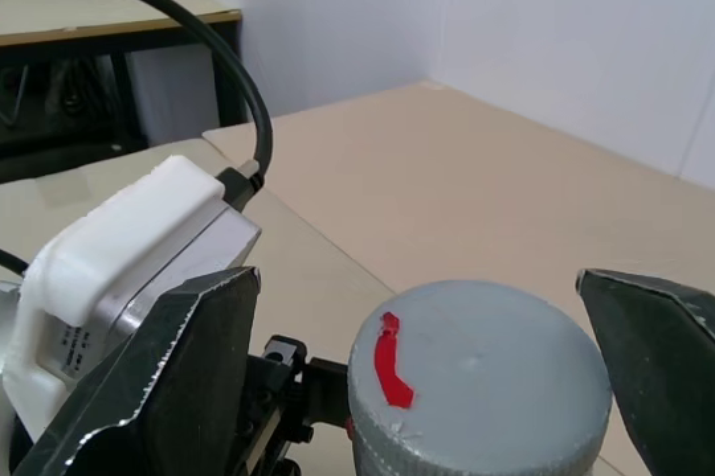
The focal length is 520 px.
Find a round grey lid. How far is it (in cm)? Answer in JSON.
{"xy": [503, 426], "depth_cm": 8.2}
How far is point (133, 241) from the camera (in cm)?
10.6
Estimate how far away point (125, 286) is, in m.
0.103
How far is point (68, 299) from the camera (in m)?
0.100
